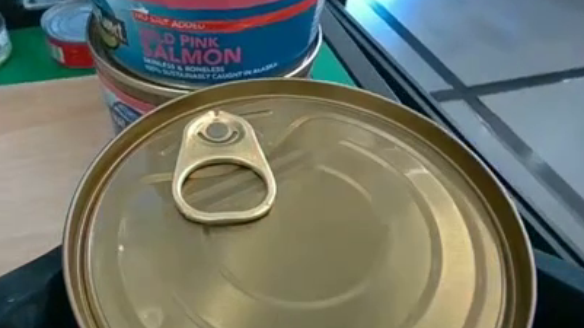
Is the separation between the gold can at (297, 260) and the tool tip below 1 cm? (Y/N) N
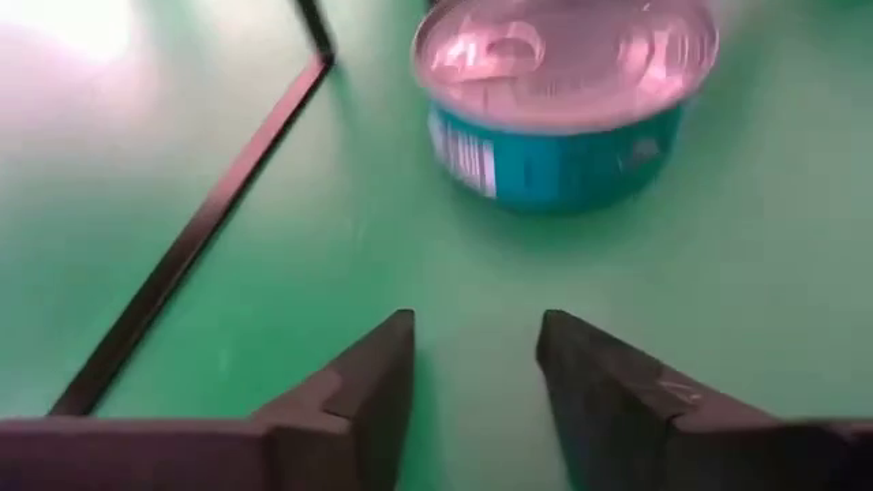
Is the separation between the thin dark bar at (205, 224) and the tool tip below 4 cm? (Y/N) N
